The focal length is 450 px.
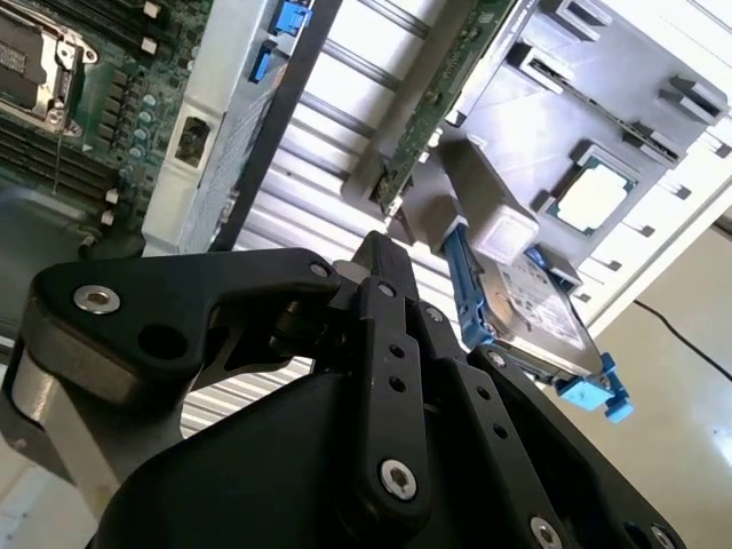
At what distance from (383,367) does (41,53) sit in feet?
1.129

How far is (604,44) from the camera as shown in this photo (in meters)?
0.308

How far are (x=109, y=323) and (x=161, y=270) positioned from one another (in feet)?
0.060

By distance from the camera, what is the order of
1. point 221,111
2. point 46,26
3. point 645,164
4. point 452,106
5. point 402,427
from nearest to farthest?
point 402,427 → point 221,111 → point 452,106 → point 46,26 → point 645,164

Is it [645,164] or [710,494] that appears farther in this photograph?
[710,494]

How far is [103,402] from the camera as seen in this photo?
0.216 ft

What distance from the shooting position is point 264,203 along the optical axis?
0.377 meters

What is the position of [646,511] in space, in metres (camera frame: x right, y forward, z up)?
(0.052, 0.082, -0.044)

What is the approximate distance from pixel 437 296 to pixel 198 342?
1.210ft

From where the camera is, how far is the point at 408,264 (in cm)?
14.8

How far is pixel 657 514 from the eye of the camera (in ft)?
0.270

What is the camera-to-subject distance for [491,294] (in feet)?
0.931

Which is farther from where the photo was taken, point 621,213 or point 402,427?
point 621,213

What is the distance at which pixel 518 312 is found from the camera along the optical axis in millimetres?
284

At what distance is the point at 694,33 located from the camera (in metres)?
0.310

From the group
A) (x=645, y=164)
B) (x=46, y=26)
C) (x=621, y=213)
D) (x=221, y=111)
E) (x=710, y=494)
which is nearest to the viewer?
(x=221, y=111)

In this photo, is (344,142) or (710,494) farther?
(710,494)

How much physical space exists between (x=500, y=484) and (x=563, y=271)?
0.325m

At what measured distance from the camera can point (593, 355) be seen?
0.970 feet

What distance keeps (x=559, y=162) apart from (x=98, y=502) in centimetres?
36.5

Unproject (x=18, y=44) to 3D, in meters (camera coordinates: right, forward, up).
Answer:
(-0.226, 0.294, 0.150)

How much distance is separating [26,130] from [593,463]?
0.400 meters

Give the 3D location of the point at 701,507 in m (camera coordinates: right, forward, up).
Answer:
(1.601, 2.132, -1.111)
